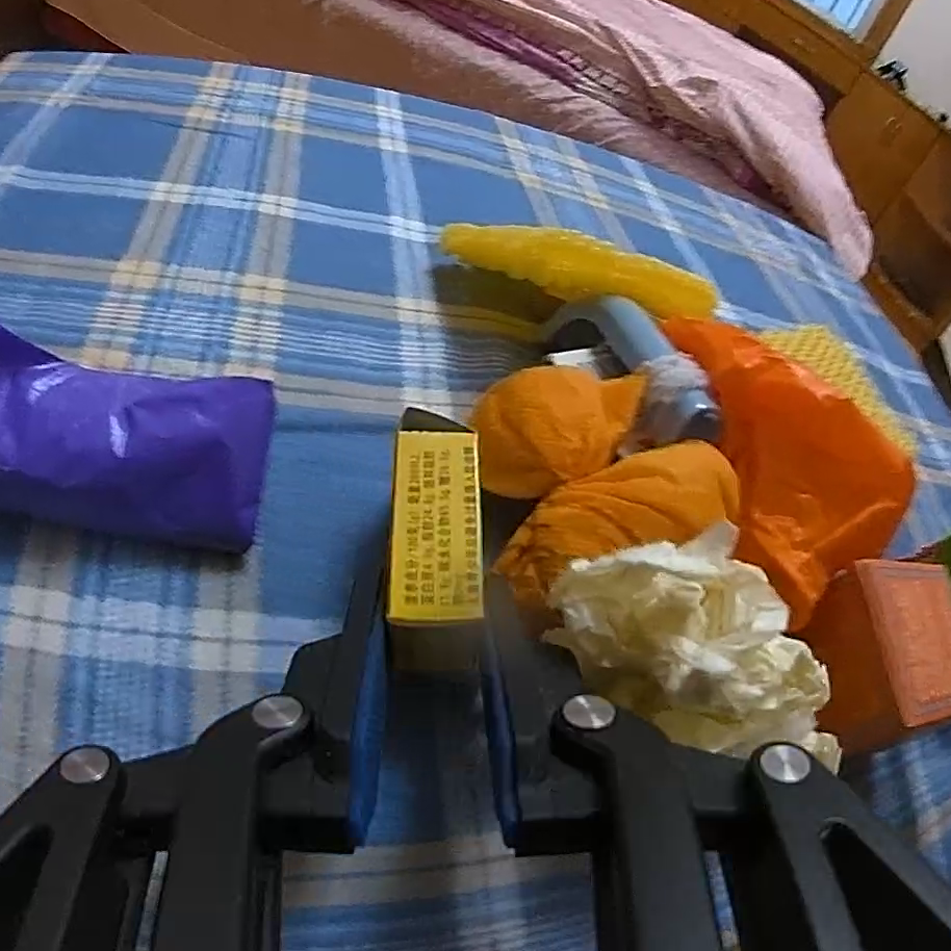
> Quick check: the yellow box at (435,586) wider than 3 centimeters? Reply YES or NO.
NO
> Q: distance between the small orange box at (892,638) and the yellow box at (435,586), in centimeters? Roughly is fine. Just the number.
10
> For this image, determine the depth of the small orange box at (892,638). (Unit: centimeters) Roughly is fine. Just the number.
11
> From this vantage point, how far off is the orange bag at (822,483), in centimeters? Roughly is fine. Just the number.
13
